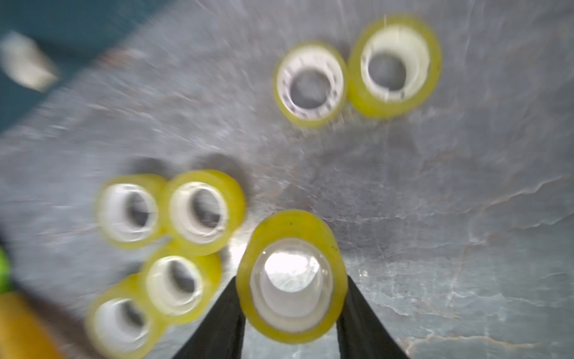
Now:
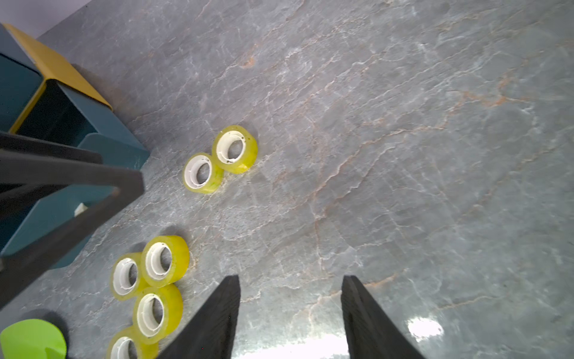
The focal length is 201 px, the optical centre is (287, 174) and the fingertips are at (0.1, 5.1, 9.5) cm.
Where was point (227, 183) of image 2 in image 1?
[343, 126]
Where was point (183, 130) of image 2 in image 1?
out of view
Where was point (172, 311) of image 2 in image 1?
[211, 289]
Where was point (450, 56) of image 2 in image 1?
out of view
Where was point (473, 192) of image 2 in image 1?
out of view
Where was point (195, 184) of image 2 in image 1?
[293, 104]
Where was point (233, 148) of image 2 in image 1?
[373, 65]
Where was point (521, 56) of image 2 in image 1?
out of view
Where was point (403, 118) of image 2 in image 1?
out of view
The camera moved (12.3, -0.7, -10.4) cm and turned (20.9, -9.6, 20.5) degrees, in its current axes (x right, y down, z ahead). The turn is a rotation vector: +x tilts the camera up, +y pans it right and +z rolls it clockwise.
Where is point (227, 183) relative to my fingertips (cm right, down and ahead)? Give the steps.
Same point in image 1: (343, 126)
Lens distortion: small
With the camera's turn undone = (343, 126) rotated by (-20.9, 9.6, -20.5) degrees = (370, 175)
Parallax in x = 370 - 227 = 143 px
Pixels from centre = 370 - 287 = 83 px
Depth = (focal length * move right - pixels from centre * move ahead) / parallax = (201 * 12.3 - 83 * (-10.4)) / 143 = (2472.3 - (-863.2)) / 143 = 3335.5 / 143 = 23.3 cm
Right of the camera: about -6.9 cm
Down from the camera: about 0.9 cm
Offset = (right, down, depth) - fingertips = (-6.9, 0.9, 23.3) - (0.1, 5.1, 9.5) = (-7.0, -4.2, 13.8) cm
Is that point where the fingertips would close? no
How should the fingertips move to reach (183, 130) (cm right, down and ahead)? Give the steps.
Same point in image 1: out of view, so can't triangulate
Estimated depth: about 26.6 cm
Right of the camera: about -13.8 cm
Down from the camera: about -5.5 cm
Offset = (right, down, depth) - fingertips = (-13.8, -5.5, 26.6) - (0.1, 5.1, 9.5) = (-13.9, -10.6, 17.1) cm
Is that point where the fingertips would close? no
